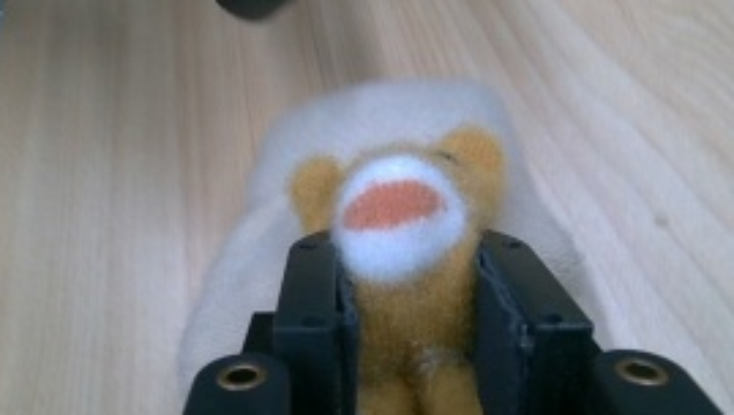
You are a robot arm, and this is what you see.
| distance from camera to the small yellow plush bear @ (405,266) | 0.084 metres. |
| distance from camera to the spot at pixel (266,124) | 0.224 metres. |
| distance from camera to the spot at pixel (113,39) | 0.258 metres. |
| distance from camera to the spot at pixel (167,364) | 0.177 metres. |
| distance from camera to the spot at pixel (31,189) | 0.218 metres. |
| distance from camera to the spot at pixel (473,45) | 0.234 metres. |
